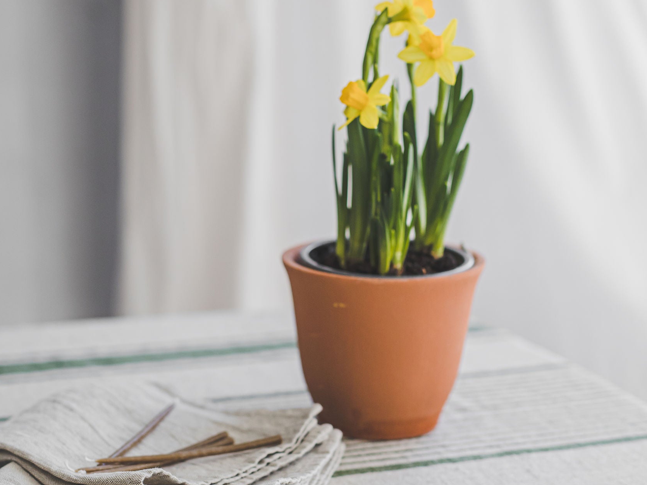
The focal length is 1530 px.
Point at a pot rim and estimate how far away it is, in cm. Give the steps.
Location: (332, 271)
Edges: (296, 262), (477, 264)
Span in pixels = √((477 − 296)² + (264 − 262)²) = 181 px
True span ≈ 12.0 cm
Depth = focal length × true span / span in pixels = 1530 × 12.0 / 181 = 101.4 cm
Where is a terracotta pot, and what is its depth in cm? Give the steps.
Location: (381, 344)
Edges: (297, 322), (457, 363)
Span in pixels = √((457 − 297)² + (363 − 322)²) = 165 px
True span ≈ 10.6 cm
Depth = focal length × true span / span in pixels = 1530 × 10.6 / 165 = 98.3 cm
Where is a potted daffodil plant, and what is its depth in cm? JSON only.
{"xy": [390, 239], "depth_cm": 98.5}
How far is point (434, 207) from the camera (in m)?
1.005
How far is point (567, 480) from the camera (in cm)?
94.0
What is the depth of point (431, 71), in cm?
94.0
